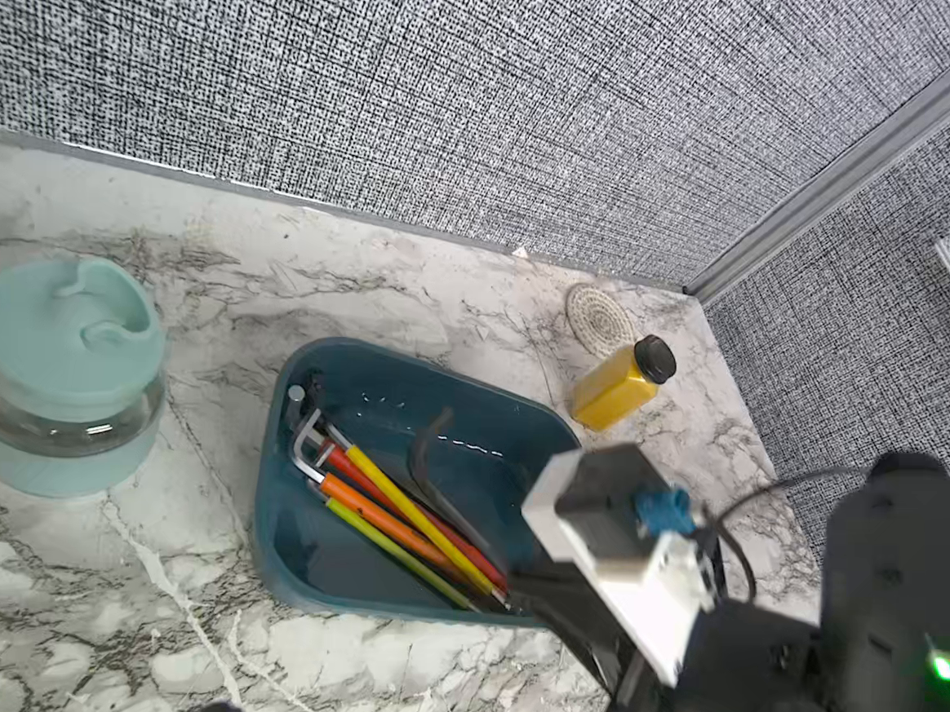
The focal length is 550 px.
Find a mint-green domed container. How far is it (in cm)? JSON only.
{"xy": [59, 375], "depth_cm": 22.0}
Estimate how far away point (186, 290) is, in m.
0.38
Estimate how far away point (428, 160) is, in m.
0.52
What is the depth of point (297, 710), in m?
0.31
